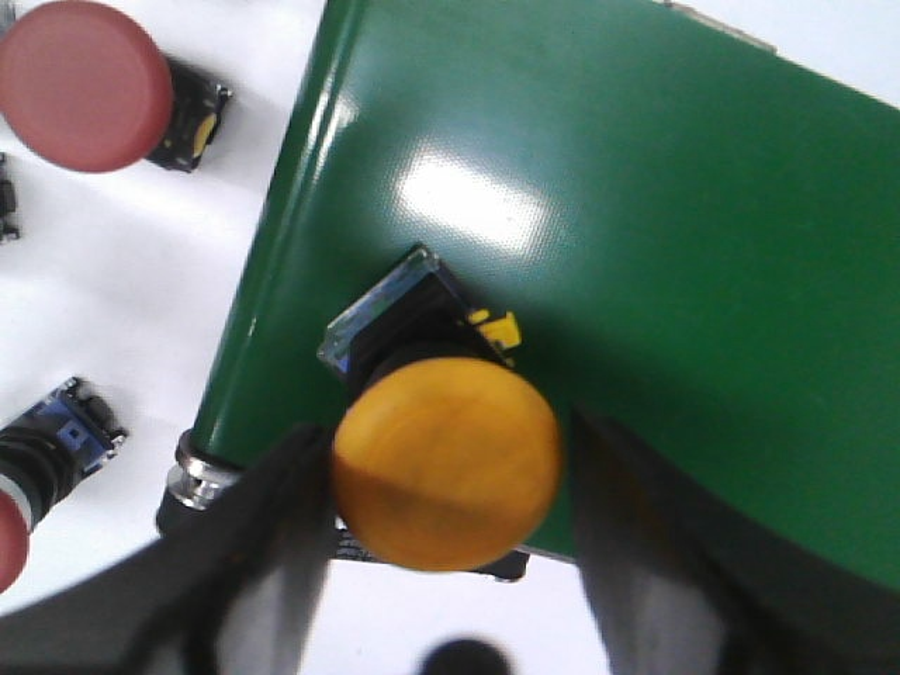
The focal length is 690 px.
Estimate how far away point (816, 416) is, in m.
0.204
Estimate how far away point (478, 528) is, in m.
0.112
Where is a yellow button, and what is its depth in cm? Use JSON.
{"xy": [447, 450], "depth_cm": 11.0}
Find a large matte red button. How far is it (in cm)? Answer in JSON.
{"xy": [86, 80], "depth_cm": 16.0}
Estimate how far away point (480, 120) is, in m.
0.175
